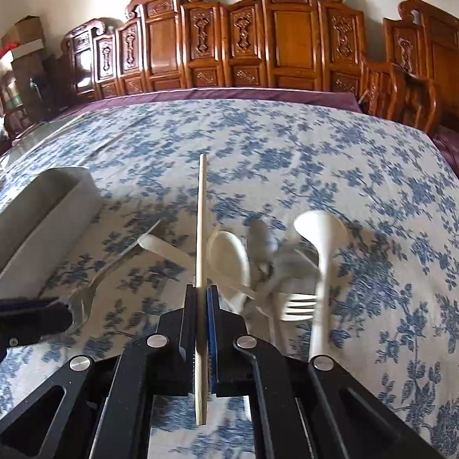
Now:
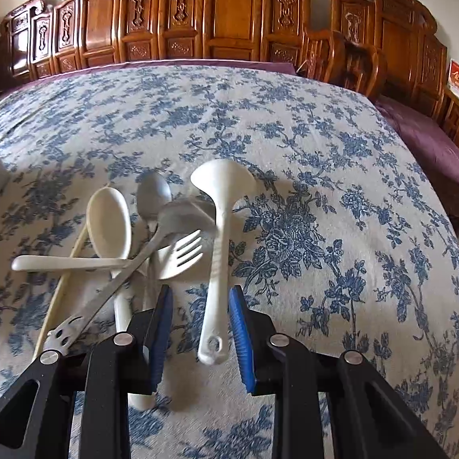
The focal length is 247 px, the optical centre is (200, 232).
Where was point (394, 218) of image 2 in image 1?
[452, 263]
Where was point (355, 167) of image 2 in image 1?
[422, 214]
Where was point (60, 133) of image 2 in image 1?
[153, 164]
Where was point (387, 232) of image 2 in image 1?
[446, 276]
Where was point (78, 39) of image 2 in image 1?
[144, 62]
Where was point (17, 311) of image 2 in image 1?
[132, 337]
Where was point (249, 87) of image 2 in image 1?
[326, 128]
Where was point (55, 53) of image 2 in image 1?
[121, 74]
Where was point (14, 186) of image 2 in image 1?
[111, 214]
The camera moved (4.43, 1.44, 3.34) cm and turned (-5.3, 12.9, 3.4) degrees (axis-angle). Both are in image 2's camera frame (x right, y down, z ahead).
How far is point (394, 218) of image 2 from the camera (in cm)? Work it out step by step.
In image 1: (452, 263)
Lens distortion: too large to triangulate
Estimated depth ≈ 18.6 cm
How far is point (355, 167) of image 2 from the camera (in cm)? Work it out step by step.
In image 1: (422, 214)
Lens distortion: too large to triangulate
Estimated depth ≈ 23.2 cm
